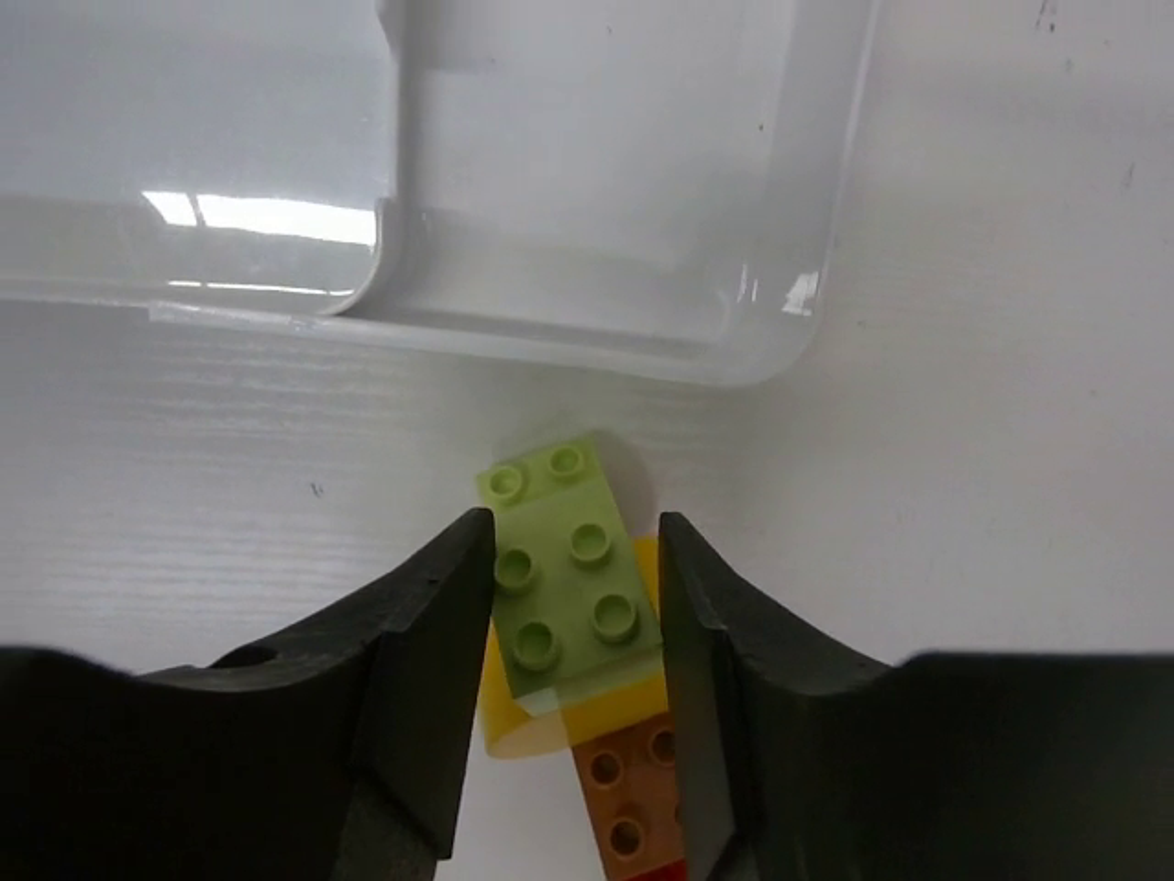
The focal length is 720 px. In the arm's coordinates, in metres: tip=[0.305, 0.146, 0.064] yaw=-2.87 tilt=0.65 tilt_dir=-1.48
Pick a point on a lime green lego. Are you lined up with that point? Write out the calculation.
Lime green lego: at (576, 624)
Going straight down, the gripper lands at: (570, 510)
Offset right in the picture ≈ -0.001 m
Offset up in the picture ≈ -0.017 m
Picture right, in the arm's axes = (cos(yaw), sin(yaw)) = (cos(-2.87), sin(-2.87)) = (-0.963, -0.268)
Picture up, in the arm's axes = (-sin(yaw), cos(yaw)) = (0.268, -0.963)
Move = offset right * picture right + offset up * picture up = -0.001 * (-0.963, -0.268) + (-0.017) * (0.268, -0.963) = (-0.004, 0.017) m
Goal = tip + move = (0.305, 0.146) + (-0.004, 0.017) = (0.301, 0.163) m
Distance to move = sqrt((-0.004)^2 + 0.017^2) = 0.017 m
Lined up (within 0.02 m)? 0.017 < 0.02, so yes
